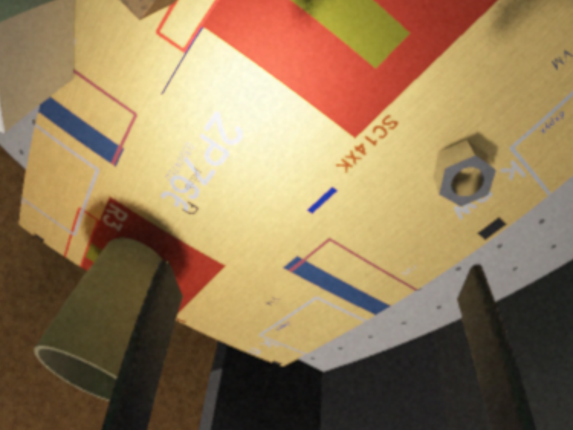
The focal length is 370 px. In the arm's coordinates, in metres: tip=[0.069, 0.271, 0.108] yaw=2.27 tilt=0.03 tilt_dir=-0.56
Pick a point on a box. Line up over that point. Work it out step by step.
Box: at (3, 52)
Spot straight below the gripper: (328, 100)
Error right in the image ≈ -0.145 m
Error up in the image ≈ 0.056 m
Image right, in the arm's axes = (cos(yaw), sin(yaw)) = (cos(2.27), sin(2.27)) = (-0.644, 0.765)
Image up, in the arm's axes = (-sin(yaw), cos(yaw)) = (-0.765, -0.644)
Move = error right × image right + error up × image up = -0.145 × (-0.644, 0.765) + 0.056 × (-0.765, -0.644) = (0.051, -0.147) m
New position = tip + move = (0.069, 0.271) + (0.051, -0.147) = (0.120, 0.124) m
Length of the move = √(0.051² + (-0.147)²) = 0.156 m
Lined up before moving (within 0.02 m)? 0.156 ≥ 0.02, so no
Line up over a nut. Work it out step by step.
Nut: at (469, 182)
Spot straight below the gripper: (328, 100)
Error right in the image ≈ 0.088 m
Error up in the image ≈ -0.046 m
Image right, in the arm's axes = (cos(yaw), sin(yaw)) = (cos(2.27), sin(2.27)) = (-0.644, 0.765)
Image up, in the arm's axes = (-sin(yaw), cos(yaw)) = (-0.765, -0.644)
Move = error right × image right + error up × image up = 0.088 × (-0.644, 0.765) + (-0.046) × (-0.765, -0.644) = (-0.021, 0.097) m
New position = tip + move = (0.069, 0.271) + (-0.021, 0.097) = (0.048, 0.368) m
Length of the move = √((-0.021)² + 0.097²) = 0.099 m
Lined up before moving (within 0.02 m)? 0.099 ≥ 0.02, so no
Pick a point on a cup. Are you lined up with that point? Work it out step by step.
Cup: at (100, 319)
Spot straight below the gripper: (328, 100)
Error right in the image ≈ -0.142 m
Error up in the image ≈ -0.110 m
Image right, in the arm's axes = (cos(yaw), sin(yaw)) = (cos(2.27), sin(2.27)) = (-0.644, 0.765)
Image up, in the arm's axes = (-sin(yaw), cos(yaw)) = (-0.765, -0.644)
Move = error right × image right + error up × image up = -0.142 × (-0.644, 0.765) + (-0.110) × (-0.765, -0.644) = (0.176, -0.038) m
New position = tip + move = (0.069, 0.271) + (0.176, -0.038) = (0.245, 0.233) m
Length of the move = √(0.176² + (-0.038)²) = 0.180 m
Lined up (within 0.02 m)? 0.180 ≥ 0.02, so no
